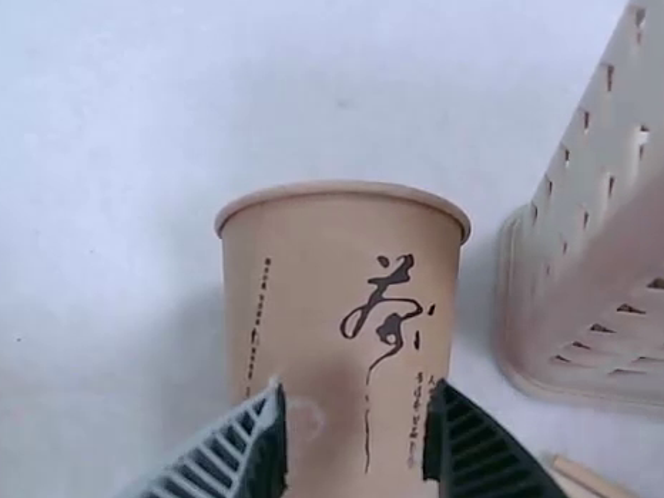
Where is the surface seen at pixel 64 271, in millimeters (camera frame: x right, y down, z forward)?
(-97, 8, 233)

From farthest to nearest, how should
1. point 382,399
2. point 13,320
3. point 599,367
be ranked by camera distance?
1. point 13,320
2. point 599,367
3. point 382,399

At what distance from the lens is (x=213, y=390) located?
21.4cm

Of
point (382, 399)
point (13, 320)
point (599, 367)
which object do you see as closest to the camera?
point (382, 399)

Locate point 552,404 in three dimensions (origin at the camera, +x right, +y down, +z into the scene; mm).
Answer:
(71, 51, 208)

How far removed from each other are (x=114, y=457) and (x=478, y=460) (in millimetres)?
146

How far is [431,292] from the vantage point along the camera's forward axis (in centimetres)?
14.9

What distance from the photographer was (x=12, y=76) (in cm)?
26.8

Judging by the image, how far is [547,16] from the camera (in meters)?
0.268

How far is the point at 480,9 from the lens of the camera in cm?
27.0

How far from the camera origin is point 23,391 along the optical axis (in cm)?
21.6

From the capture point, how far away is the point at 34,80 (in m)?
0.267

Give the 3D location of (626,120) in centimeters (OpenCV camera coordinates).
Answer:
(5.1, -2.2, 11.5)

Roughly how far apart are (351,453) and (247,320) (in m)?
0.039

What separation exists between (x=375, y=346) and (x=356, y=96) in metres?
0.141

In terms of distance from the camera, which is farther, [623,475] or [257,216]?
[623,475]

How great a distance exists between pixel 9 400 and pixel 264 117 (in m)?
0.138

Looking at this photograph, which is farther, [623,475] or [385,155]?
[385,155]

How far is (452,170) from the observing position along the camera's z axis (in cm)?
24.2

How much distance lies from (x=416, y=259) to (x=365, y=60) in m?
0.138

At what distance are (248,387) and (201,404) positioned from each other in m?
0.072

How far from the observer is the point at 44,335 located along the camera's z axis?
0.224 m
